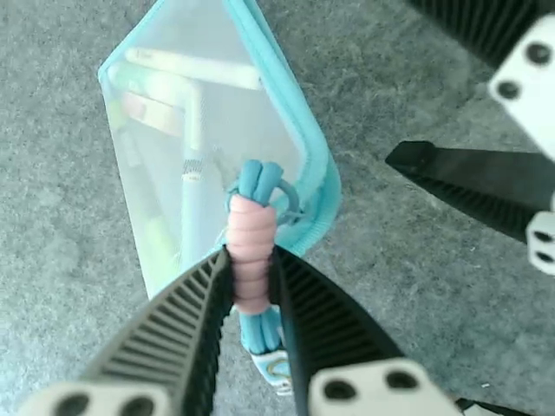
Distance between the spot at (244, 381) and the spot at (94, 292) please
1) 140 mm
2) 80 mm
1)
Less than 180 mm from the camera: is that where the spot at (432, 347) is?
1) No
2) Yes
1)
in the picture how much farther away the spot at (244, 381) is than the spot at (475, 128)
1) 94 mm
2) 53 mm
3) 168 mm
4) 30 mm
2)
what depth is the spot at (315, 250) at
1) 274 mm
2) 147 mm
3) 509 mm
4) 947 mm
1)
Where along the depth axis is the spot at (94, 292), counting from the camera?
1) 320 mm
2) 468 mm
1)
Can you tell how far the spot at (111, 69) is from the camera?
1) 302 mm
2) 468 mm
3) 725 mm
1)
